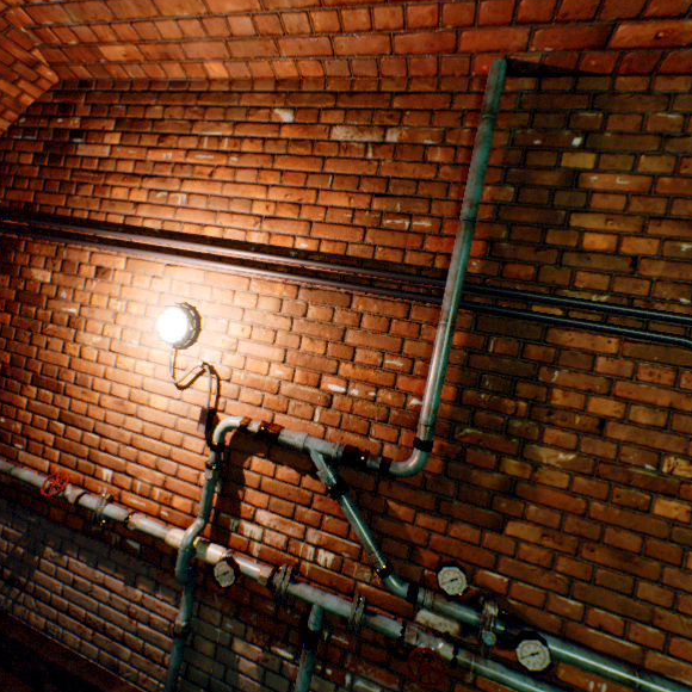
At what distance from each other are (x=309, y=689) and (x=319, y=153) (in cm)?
291

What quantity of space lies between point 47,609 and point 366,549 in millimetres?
2332

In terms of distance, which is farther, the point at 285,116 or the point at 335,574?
the point at 285,116

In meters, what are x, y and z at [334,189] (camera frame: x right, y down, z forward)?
(-0.07, -0.87, 2.10)

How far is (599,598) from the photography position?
1733 millimetres

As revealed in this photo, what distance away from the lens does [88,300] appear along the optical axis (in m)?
2.54

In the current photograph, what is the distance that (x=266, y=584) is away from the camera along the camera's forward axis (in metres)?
2.02

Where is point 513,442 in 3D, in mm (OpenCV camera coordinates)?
(789, 451, 1837)

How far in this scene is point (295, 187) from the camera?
2164mm

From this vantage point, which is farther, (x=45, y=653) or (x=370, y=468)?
(x=45, y=653)

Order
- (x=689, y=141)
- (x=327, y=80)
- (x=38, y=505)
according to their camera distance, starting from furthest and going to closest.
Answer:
(x=38, y=505)
(x=327, y=80)
(x=689, y=141)

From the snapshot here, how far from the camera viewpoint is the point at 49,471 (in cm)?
258

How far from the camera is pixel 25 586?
2.61m

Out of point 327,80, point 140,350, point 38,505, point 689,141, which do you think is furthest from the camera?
point 38,505

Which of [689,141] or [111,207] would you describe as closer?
[689,141]

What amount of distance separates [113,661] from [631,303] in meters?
3.54

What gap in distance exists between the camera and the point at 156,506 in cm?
235

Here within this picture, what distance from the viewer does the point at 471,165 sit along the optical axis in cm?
184

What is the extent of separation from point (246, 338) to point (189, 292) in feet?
1.62

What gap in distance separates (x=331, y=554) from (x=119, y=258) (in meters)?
2.25

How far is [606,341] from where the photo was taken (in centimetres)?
175

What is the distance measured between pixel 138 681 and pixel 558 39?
161 inches

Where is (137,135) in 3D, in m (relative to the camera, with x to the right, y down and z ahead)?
(-1.39, -1.40, 2.47)
